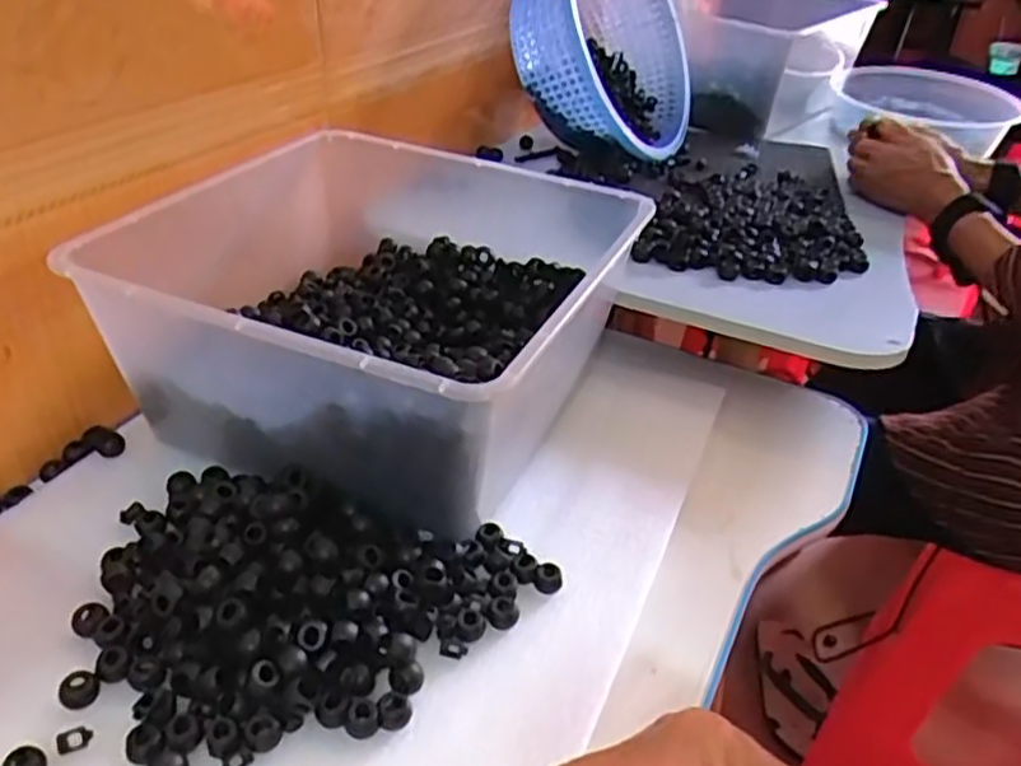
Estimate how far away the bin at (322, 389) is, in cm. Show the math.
Endpoints: (59, 244), (561, 408)
True size: about 38.1 cm
Size in the image = sqrt((561 - 59)^2 + (408 - 244)^2) = 528 px
Focal length: about 820 px
Distance = focal length * true size / size in the image = 820 * 38.1 / 528 = 59.2 cm
